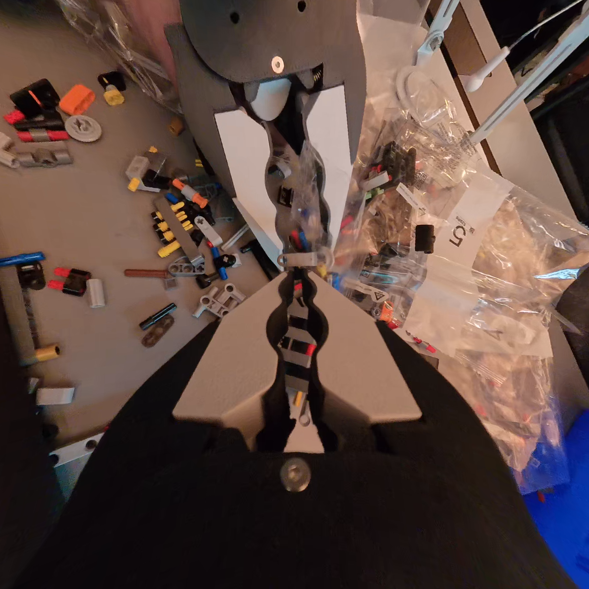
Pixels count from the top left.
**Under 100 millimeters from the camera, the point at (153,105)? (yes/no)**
No.

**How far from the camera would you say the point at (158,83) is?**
That's 194 millimeters.

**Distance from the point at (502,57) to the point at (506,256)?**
~155 millimeters

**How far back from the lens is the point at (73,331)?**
Its depth is about 151 millimeters.

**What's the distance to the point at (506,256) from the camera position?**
The depth is 241 millimeters.

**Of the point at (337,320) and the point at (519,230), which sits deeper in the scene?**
The point at (519,230) is the more distant one.

